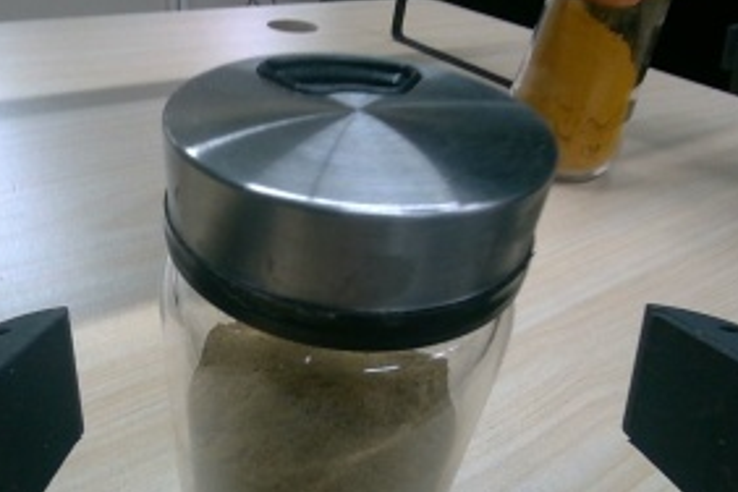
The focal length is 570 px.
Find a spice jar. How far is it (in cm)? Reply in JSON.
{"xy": [579, 77], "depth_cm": 34.9}
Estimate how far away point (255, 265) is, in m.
0.083
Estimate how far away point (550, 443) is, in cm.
19.6
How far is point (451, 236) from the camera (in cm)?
7.7
